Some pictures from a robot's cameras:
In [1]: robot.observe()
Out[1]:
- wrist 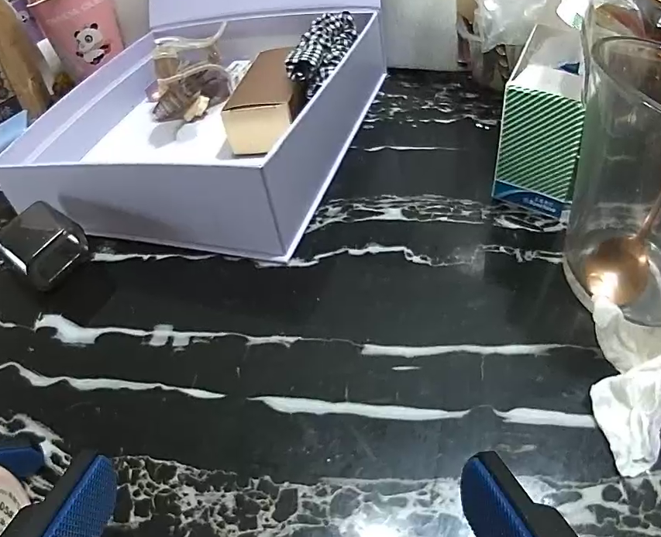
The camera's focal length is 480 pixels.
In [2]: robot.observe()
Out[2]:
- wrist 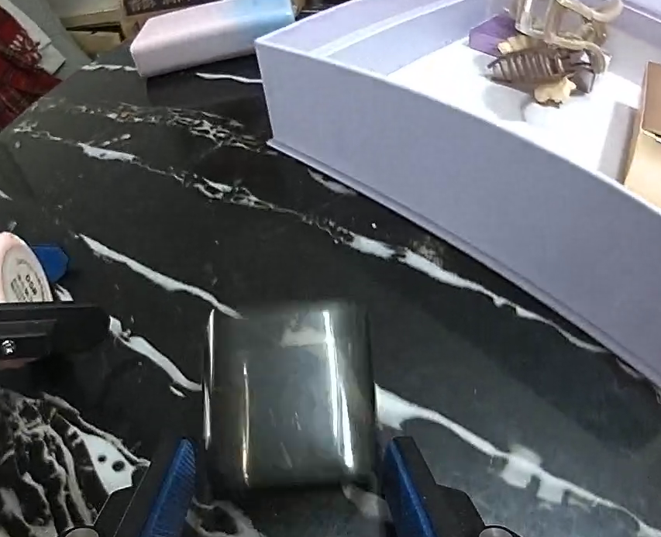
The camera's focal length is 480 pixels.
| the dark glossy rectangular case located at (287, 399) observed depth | 123 mm. |
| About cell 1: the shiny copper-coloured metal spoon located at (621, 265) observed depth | 169 mm. |
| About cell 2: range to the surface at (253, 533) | 118 mm. |
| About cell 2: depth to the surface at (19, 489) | 127 mm. |
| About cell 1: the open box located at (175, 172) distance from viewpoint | 219 mm. |
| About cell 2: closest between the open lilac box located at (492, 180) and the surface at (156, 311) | The open lilac box located at (492, 180). |
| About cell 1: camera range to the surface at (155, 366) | 208 mm. |
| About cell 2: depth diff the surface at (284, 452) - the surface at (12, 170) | -147 mm. |
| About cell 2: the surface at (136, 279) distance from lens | 185 mm. |
